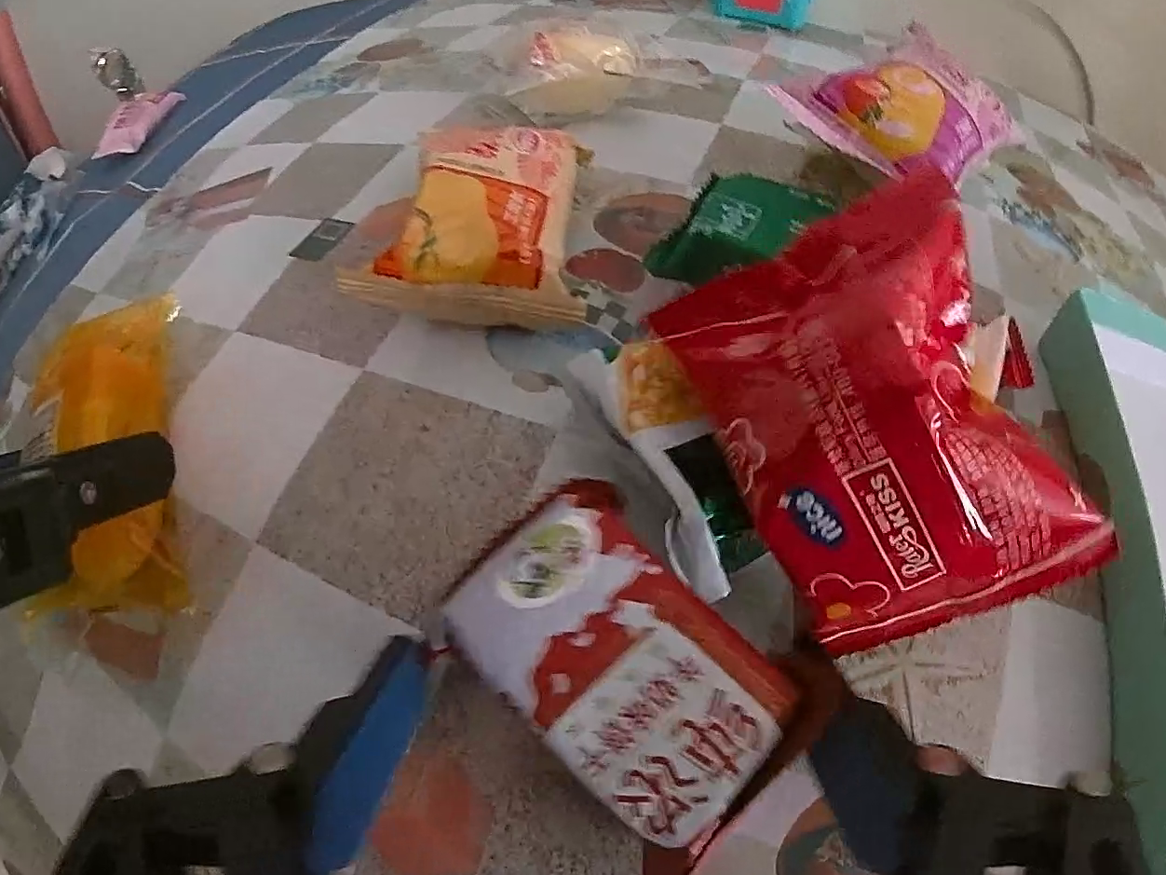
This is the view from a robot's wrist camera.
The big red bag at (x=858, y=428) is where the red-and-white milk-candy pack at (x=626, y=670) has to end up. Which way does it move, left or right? right
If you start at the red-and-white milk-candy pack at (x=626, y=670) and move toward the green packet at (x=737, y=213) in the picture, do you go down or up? up
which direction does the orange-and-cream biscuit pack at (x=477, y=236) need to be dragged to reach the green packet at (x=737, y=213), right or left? right
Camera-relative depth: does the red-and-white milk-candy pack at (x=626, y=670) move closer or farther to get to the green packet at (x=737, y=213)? farther
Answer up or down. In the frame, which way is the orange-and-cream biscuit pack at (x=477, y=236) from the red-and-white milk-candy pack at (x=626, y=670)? up
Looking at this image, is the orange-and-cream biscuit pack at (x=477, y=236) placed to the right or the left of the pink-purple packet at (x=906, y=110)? left
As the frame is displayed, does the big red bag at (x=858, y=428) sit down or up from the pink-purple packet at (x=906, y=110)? down
